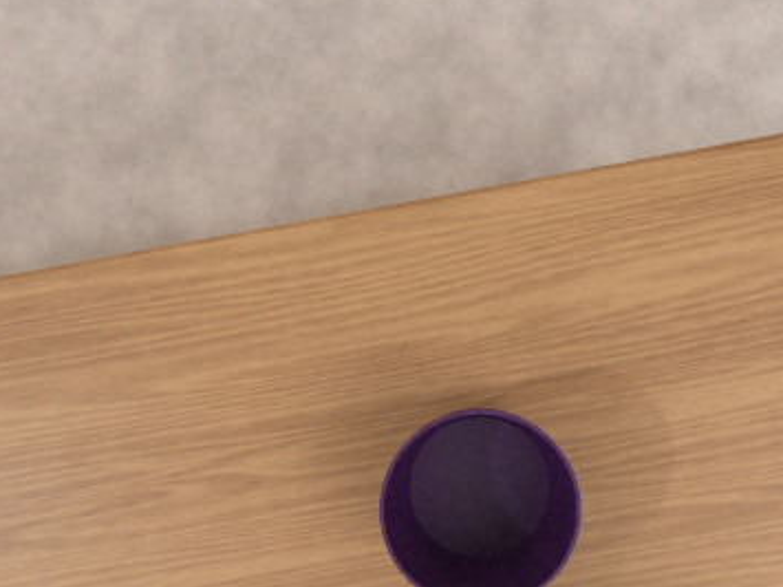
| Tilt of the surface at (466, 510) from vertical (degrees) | 90 degrees |
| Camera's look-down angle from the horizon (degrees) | 85 degrees |
